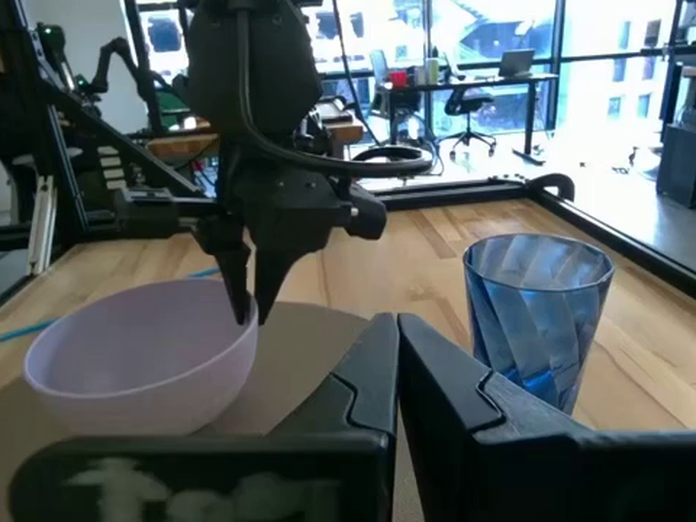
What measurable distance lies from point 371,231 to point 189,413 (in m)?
0.17

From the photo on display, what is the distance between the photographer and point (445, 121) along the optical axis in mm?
4085

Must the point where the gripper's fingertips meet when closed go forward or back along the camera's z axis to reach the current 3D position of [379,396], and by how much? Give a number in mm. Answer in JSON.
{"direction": "back", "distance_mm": 41}

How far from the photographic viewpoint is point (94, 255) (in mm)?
677

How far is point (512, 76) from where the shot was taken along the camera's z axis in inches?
153.29

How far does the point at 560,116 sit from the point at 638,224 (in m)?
1.98

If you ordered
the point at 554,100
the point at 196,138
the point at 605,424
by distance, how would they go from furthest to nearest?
the point at 554,100 > the point at 196,138 > the point at 605,424

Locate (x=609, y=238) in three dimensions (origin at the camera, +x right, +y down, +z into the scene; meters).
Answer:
(0.321, -0.028, 0.569)

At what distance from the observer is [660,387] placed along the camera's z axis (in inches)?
13.29

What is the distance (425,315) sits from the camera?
459mm

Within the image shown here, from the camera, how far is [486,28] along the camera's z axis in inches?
156.46

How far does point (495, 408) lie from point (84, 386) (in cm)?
35.6

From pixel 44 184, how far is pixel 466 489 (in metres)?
0.77

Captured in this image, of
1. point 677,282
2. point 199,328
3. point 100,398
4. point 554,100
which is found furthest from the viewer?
point 554,100

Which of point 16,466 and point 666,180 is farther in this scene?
point 666,180

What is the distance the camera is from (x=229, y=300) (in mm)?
347

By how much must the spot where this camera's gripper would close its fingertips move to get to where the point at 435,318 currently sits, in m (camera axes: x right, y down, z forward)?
(0.071, 0.037, 0.342)

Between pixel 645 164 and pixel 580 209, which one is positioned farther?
pixel 645 164

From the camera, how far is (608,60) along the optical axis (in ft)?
13.25

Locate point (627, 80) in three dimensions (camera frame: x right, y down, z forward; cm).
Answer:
(244.4, -158.1, 403.8)

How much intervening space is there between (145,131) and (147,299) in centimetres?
161.3

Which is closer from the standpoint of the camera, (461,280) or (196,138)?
(461,280)

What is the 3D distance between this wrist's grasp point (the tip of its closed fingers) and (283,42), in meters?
0.19

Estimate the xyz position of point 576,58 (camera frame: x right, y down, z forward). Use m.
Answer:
(2.028, -1.796, 4.110)

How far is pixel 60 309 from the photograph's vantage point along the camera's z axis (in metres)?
0.53

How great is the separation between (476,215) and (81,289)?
540 millimetres

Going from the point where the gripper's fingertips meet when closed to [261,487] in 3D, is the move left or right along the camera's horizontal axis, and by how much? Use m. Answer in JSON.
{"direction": "left", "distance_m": 0.020}
